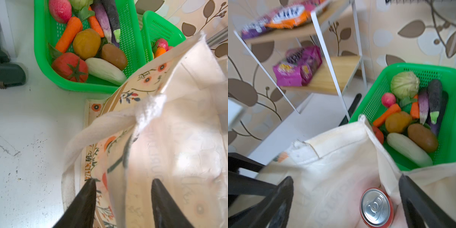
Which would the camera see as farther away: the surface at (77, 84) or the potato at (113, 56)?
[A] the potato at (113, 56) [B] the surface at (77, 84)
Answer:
[A] the potato at (113, 56)
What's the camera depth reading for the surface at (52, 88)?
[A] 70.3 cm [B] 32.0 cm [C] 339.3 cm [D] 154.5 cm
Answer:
[B] 32.0 cm
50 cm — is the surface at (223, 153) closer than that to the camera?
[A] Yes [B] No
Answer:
[A] Yes
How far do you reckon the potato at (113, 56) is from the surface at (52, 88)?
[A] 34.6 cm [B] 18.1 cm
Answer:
[B] 18.1 cm
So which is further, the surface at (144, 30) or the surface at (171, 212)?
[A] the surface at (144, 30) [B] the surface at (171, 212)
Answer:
[A] the surface at (144, 30)
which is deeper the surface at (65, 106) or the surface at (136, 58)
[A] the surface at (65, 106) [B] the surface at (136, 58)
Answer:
[B] the surface at (136, 58)
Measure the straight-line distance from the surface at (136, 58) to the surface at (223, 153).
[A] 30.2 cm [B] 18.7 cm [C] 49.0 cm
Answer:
[A] 30.2 cm
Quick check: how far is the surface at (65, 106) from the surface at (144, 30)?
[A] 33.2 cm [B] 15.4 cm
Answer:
[A] 33.2 cm
